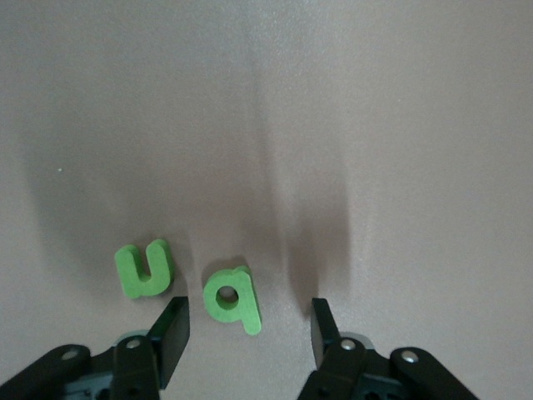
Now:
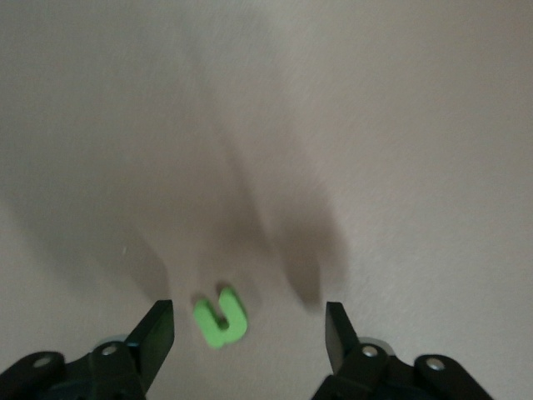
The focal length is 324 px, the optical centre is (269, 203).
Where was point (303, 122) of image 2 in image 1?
[284, 88]
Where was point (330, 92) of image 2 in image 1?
[319, 64]
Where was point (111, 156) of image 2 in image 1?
[72, 62]
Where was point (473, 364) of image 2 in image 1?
hidden
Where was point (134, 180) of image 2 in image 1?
[91, 96]
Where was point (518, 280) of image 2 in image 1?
[451, 306]
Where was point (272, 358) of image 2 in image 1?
[188, 325]
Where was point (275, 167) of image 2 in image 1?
[243, 125]
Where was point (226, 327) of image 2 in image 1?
[148, 278]
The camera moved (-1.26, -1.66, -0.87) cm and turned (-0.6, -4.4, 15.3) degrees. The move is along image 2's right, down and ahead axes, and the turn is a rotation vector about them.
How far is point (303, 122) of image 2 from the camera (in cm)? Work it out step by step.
Match in image 1: (284, 88)
Lens distortion: small
With the camera's turn undone = (284, 88) rotated by (0.6, 4.4, -15.3) degrees = (277, 81)
Disparity in y = 81 - 122 = -41 px
Pixels from centre = 81 - 203 = -122 px
Depth = (focal length * move down - pixels from centre * move ahead) / disparity = (324 * (-1.66) - (-122) * (-0.87)) / (-41) = (-537.84 - 106.14) / (-41) = -643.98 / (-41) = 15.7 cm
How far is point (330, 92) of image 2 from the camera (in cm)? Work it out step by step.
Match in image 1: (319, 64)
Lens distortion: small
With the camera's turn undone = (319, 64) rotated by (0.6, 4.4, -15.3) degrees = (305, 47)
Disparity in y = 47 - 92 = -45 px
Pixels from centre = 47 - 203 = -156 px
Depth = (focal length * move down - pixels from centre * move ahead) / disparity = (324 * (-1.66) - (-156) * (-0.87)) / (-45) = (-537.84 - 135.72) / (-45) = -673.56 / (-45) = 15.0 cm
